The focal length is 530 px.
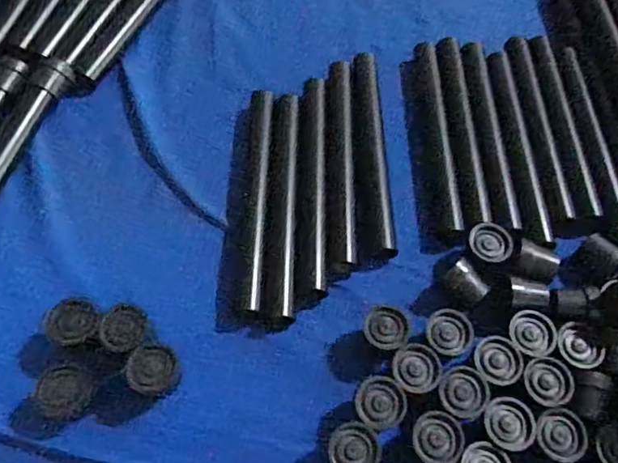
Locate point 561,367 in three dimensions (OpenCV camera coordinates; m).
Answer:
(0.182, 0.099, 0.372)

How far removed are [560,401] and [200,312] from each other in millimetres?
271

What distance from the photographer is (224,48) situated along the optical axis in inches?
21.67

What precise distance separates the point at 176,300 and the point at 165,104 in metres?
0.203

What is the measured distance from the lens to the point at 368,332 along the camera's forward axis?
1.280 ft

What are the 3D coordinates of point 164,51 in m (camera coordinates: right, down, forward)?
(-0.145, -0.182, 0.544)

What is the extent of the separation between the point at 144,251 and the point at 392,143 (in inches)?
9.37

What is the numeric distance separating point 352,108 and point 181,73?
0.575 feet

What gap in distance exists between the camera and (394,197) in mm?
458

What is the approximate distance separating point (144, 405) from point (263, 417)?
0.282ft

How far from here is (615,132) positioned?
0.491 metres

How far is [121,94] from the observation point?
51.8 cm

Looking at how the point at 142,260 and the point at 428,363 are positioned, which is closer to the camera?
the point at 428,363

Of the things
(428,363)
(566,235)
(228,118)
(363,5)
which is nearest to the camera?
(428,363)

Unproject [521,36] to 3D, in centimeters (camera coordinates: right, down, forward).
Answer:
(22.2, -20.4, 54.2)

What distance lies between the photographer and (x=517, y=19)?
0.547m

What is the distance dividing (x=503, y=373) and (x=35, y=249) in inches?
14.84

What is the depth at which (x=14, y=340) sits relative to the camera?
41.0 cm

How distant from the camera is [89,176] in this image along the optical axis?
0.478 meters

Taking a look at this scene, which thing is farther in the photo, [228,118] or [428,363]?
[228,118]

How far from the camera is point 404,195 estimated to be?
1.517ft

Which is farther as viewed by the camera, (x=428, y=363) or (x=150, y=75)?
(x=150, y=75)

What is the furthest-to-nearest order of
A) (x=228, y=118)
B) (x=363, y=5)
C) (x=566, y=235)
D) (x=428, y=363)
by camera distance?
(x=363, y=5) → (x=228, y=118) → (x=566, y=235) → (x=428, y=363)
